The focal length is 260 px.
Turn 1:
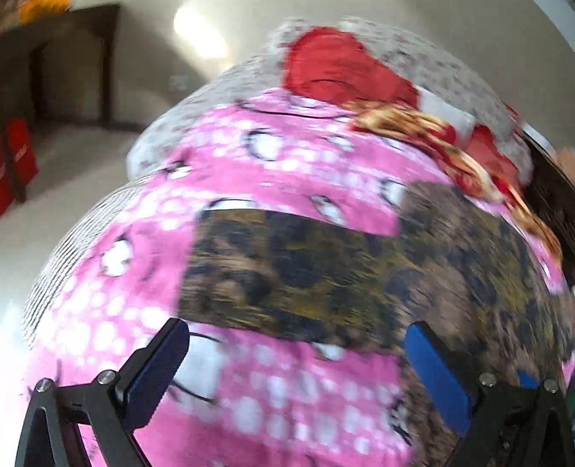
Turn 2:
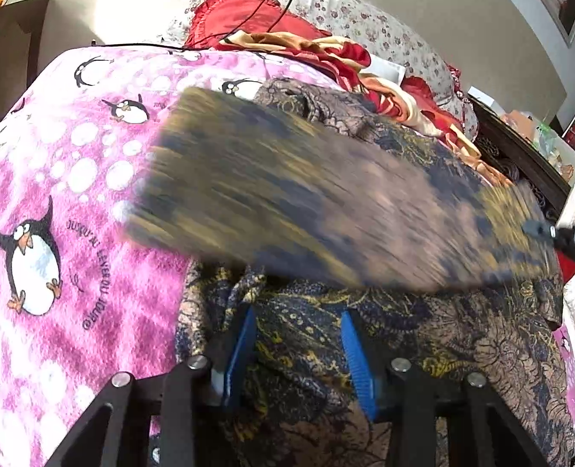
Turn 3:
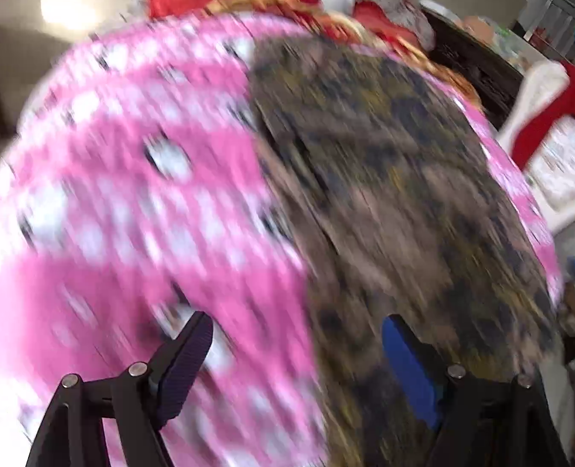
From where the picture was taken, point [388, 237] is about 21.2 cm away.
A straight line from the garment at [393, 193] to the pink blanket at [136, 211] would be 22.3 cm long.
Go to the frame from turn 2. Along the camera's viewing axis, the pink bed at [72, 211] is 10.0 cm out.
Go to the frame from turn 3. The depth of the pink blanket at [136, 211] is 15.7 cm.
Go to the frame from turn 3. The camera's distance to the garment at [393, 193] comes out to 24.0 cm.
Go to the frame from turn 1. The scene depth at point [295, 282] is 21.0 cm.
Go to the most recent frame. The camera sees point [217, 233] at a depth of 17.3 cm.
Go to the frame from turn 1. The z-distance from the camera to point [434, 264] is 25.8 cm.
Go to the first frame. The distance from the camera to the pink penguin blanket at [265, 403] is 14.5 cm.
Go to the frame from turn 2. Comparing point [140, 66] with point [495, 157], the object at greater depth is point [495, 157].
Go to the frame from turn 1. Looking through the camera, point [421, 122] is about 45.0 cm away.
